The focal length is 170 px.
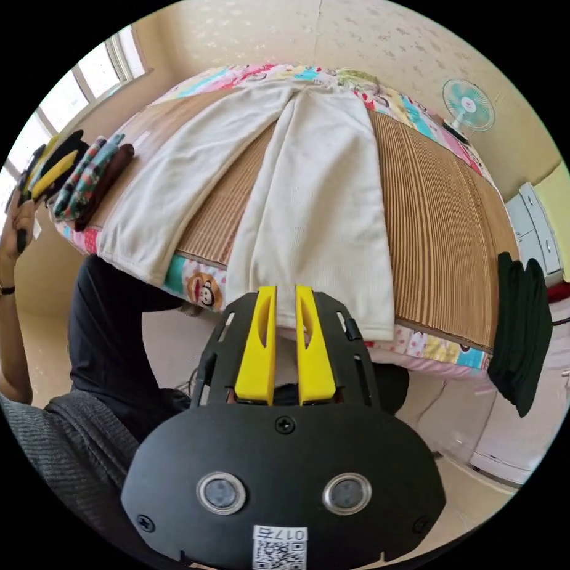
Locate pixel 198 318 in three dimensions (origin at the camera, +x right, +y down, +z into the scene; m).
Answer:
(-0.464, 0.175, 0.844)

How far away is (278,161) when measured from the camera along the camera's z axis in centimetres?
29.2

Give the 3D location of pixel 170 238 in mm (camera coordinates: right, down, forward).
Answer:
(-197, -83, 253)

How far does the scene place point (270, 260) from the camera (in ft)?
0.782

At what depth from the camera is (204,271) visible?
0.827 feet

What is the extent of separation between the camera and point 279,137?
0.325 m

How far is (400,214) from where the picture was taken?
29.5cm

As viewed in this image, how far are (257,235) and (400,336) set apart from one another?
0.911 ft

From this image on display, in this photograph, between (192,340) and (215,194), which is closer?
(215,194)

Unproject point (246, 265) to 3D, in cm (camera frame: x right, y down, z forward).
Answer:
(-5.3, -2.8, 23.4)

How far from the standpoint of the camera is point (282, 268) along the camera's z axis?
0.791ft

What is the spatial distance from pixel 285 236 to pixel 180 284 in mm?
190

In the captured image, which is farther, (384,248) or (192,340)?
(192,340)

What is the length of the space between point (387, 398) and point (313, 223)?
327mm

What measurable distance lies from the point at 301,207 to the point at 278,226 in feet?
0.172

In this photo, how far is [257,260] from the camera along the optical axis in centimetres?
23.2

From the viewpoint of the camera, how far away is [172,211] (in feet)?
0.861

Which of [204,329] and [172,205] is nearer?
[172,205]

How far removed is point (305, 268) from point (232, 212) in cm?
16.1

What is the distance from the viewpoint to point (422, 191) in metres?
0.322

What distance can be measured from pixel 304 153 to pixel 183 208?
0.886 feet
